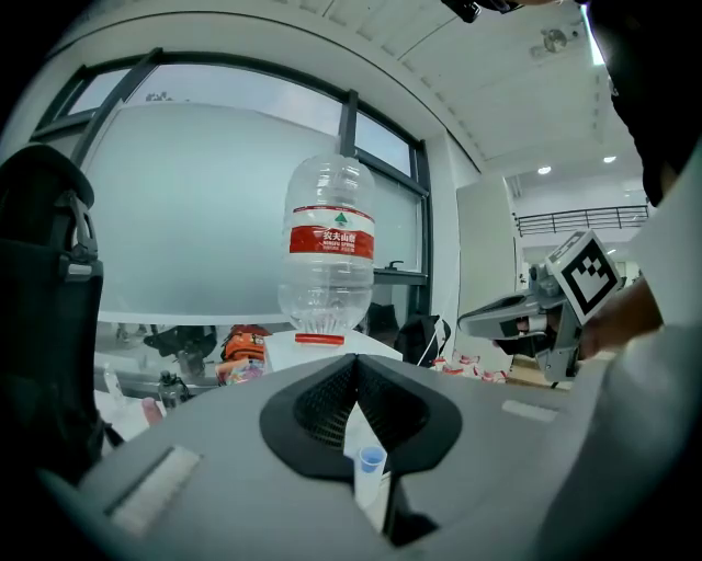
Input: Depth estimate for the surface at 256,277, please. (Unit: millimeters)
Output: I'd estimate 729 millimeters.
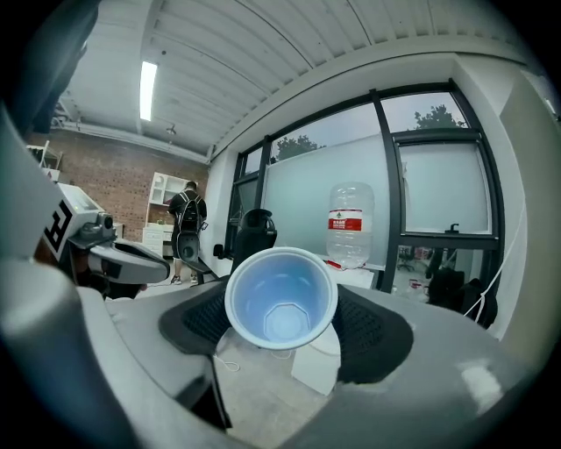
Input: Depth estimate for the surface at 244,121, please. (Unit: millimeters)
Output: I'd estimate 1873 millimeters.
